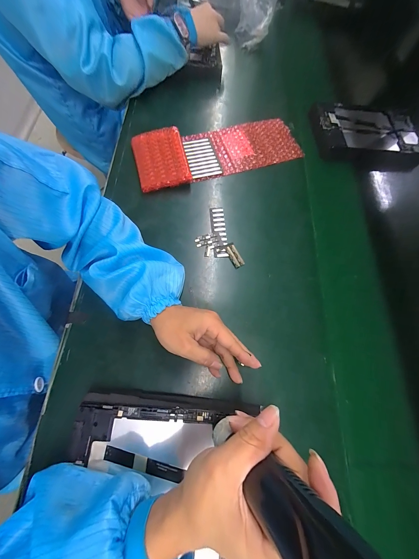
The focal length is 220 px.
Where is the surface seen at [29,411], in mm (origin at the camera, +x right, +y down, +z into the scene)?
(-233, 170, 279)

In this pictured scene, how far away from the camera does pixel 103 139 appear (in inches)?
25.93

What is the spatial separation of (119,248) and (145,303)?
0.075 m

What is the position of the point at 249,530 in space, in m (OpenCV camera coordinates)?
(0.024, 0.152, 0.131)

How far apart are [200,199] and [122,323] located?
255 mm

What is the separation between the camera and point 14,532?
196mm

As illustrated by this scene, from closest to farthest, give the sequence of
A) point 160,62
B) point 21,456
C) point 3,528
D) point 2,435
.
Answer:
1. point 3,528
2. point 2,435
3. point 21,456
4. point 160,62

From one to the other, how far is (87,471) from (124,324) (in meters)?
0.167

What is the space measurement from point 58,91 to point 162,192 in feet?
1.494

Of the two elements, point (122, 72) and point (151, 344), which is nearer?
point (151, 344)

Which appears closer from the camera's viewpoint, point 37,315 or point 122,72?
point 37,315

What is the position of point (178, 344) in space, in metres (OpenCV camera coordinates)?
(-0.037, 0.076, 0.254)

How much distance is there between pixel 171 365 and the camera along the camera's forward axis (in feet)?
1.006

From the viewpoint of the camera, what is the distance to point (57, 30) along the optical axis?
1.287ft

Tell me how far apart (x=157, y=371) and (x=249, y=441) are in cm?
18.4

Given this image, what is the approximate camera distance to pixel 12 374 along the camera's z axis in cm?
24.8

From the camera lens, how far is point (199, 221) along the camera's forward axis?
383mm

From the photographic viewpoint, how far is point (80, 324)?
314 millimetres

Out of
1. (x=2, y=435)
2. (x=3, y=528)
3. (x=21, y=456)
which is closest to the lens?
(x=3, y=528)

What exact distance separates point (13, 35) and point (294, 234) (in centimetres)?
72.9

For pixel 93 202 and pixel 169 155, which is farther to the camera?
pixel 169 155

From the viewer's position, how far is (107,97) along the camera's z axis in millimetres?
455

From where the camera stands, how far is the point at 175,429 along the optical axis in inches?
13.41
